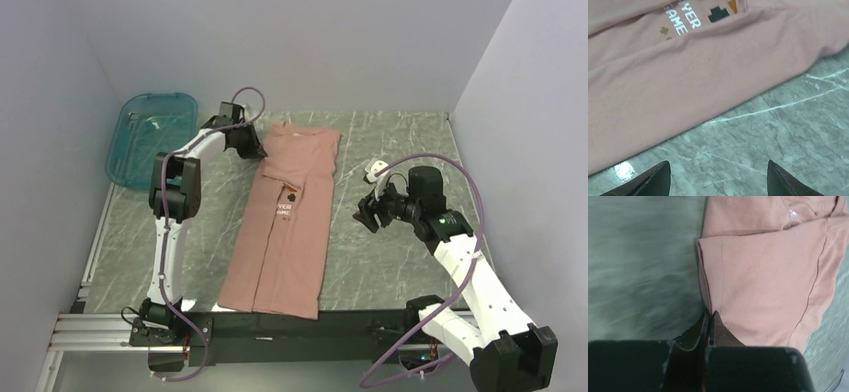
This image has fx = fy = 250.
Is the t-shirt located at [644, 55] on the left or right of the gripper as seen in the photo?
Answer: left
gripper pushed 20 in where it points... still short of the t-shirt located at [644, 55]?
Answer: no
